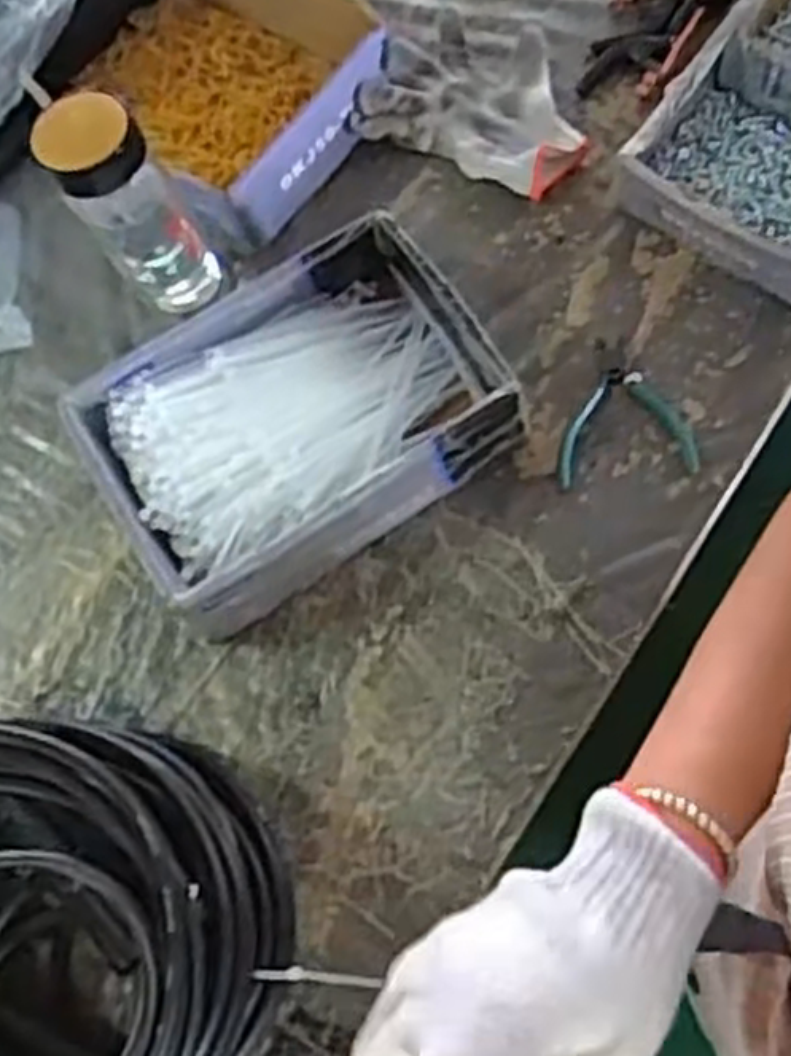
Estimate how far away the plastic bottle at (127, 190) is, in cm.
80.1
